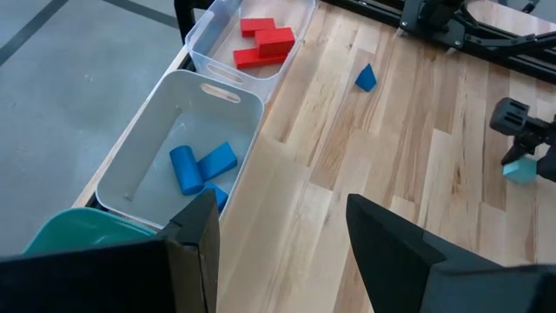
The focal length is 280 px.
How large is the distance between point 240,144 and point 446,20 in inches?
18.11

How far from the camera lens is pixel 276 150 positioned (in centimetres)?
43.2

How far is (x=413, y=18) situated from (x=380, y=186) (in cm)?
35.7

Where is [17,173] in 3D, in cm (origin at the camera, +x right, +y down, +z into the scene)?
(-113.2, 6.2, 120.2)

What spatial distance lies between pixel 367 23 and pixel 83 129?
1.336 metres

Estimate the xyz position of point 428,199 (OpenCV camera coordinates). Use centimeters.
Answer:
(22.8, 6.2, 42.8)

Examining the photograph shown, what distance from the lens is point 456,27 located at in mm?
550

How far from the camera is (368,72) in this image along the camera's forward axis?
490 mm

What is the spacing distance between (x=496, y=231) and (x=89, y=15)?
204.6 cm

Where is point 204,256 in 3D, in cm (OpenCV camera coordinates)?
(-1.8, 2.4, 6.8)

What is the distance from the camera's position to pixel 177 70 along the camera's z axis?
366mm

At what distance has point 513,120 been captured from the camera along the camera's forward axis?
0.406 metres

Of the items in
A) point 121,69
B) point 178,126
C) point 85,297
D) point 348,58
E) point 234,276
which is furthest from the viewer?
point 121,69

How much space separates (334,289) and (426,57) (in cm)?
46.1

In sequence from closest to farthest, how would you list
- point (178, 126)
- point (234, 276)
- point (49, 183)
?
point (234, 276) < point (178, 126) < point (49, 183)

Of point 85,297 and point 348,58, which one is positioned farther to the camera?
point 348,58

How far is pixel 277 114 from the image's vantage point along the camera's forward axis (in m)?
0.458

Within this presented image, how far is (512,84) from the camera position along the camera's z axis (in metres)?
0.543

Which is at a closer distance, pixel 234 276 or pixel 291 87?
pixel 234 276

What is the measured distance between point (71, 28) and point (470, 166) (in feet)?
6.400

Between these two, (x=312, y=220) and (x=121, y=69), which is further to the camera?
(x=121, y=69)

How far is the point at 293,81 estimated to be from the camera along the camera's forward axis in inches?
19.14

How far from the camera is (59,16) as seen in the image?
5.097ft
